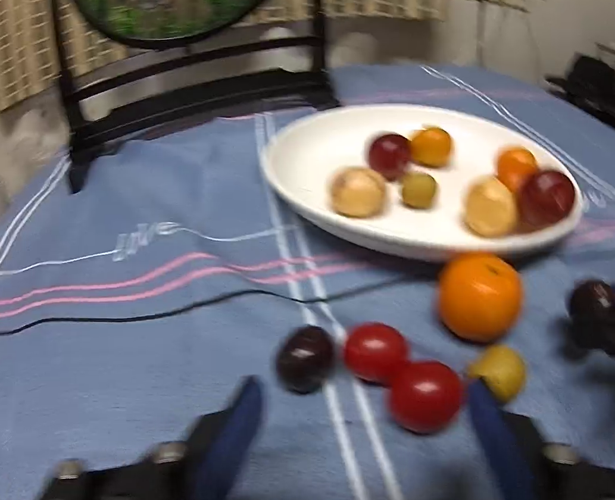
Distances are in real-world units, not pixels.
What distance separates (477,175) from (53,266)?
14.73 inches

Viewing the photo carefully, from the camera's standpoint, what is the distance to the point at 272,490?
123 mm

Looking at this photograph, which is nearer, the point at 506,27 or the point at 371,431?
the point at 371,431

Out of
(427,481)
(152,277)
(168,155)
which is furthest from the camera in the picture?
(168,155)

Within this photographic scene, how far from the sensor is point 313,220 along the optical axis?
0.220m

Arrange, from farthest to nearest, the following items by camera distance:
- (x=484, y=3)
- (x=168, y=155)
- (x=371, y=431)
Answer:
1. (x=484, y=3)
2. (x=168, y=155)
3. (x=371, y=431)

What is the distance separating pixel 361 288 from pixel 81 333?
180 mm

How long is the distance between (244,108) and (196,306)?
1.236 ft

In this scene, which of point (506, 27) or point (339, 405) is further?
point (506, 27)

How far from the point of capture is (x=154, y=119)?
433 mm

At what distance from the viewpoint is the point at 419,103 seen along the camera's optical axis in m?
0.442

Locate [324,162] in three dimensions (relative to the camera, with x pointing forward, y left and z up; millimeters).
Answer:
(316, -13, 77)

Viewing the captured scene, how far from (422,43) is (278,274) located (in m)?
1.115

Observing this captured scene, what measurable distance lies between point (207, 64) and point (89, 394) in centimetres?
104.8

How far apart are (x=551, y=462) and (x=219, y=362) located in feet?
0.510

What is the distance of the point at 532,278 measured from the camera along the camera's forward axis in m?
0.194

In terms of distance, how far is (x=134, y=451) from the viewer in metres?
0.139

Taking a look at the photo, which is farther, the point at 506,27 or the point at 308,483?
the point at 506,27

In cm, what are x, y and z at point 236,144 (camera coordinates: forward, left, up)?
(39.0, 8.1, 11.7)

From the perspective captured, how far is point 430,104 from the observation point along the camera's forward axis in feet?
1.438

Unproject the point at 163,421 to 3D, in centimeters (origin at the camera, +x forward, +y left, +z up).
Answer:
(15.2, 7.2, -7.8)

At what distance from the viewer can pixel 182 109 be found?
1.436 ft

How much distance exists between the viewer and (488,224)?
0.212 metres
